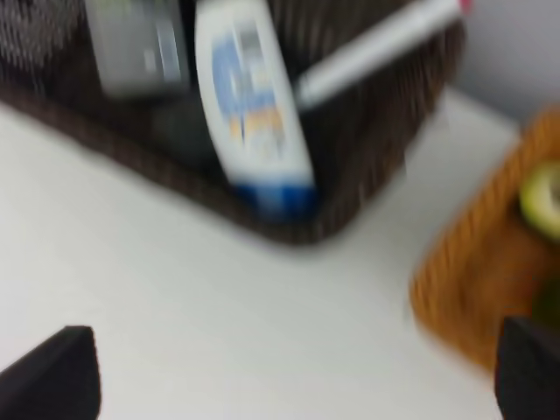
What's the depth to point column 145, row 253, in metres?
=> about 0.372 metres
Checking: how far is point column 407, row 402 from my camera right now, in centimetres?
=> about 34.7 centimetres
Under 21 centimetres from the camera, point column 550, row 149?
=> no
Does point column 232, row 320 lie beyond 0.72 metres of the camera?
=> no
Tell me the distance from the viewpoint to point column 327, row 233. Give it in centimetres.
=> about 28.1 centimetres
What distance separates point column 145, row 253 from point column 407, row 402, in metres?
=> about 0.203 metres
